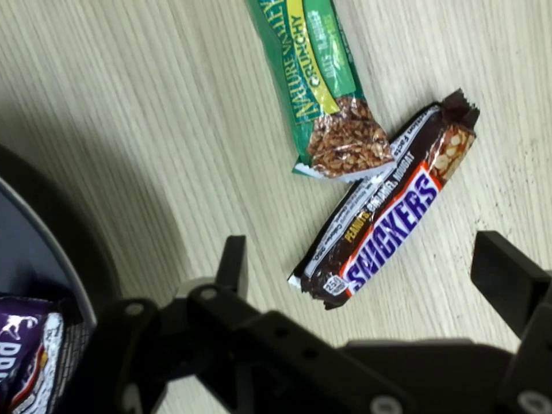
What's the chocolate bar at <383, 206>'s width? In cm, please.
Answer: 3.7 centimetres
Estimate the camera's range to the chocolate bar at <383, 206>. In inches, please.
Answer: 9.0 inches
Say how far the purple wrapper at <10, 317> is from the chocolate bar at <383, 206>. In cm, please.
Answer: 22.7 centimetres
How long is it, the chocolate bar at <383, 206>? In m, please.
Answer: 0.133 metres
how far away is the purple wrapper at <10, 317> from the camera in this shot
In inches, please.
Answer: 9.8 inches
